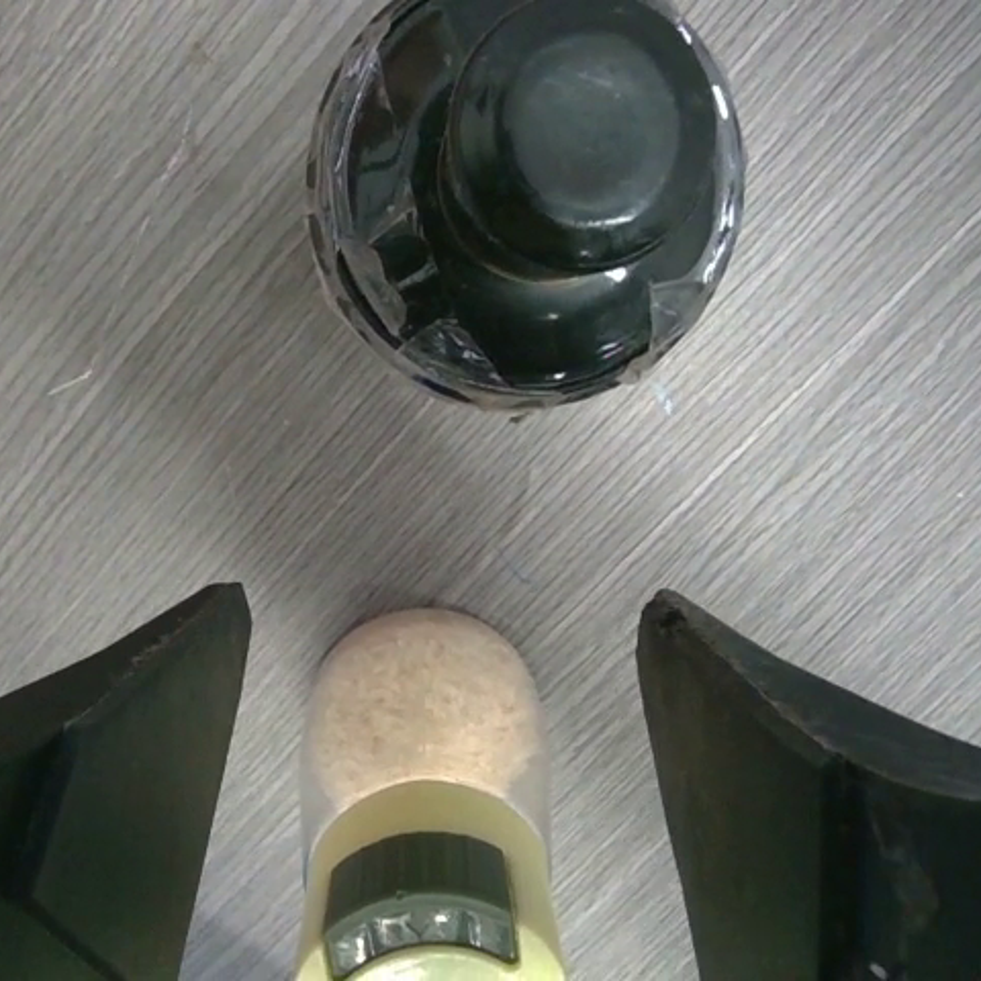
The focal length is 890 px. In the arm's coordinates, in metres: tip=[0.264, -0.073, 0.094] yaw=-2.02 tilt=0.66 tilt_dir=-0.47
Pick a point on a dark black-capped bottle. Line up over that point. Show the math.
Dark black-capped bottle: pixel (526, 158)
Going straight down, the gripper lands at: (435, 501)
Error right in the picture ≈ 0.009 m
Error up in the picture ≈ 0.063 m
Picture right, in the arm's axes = (cos(yaw), sin(yaw)) = (cos(-2.02), sin(-2.02)) = (-0.434, -0.901)
Picture up, in the arm's axes = (-sin(yaw), cos(yaw)) = (0.901, -0.434)
Move = error right · picture right + error up · picture up = 0.009 · (-0.434, -0.901) + 0.063 · (0.901, -0.434) = (0.053, -0.035) m
Goal = tip + move = (0.264, -0.073) + (0.053, -0.035) = (0.317, -0.108) m
Length of the move = √(0.053² + (-0.035)²) = 0.064 m
Lined up before the move (within 0.02 m)? 0.064 ≥ 0.02, so no
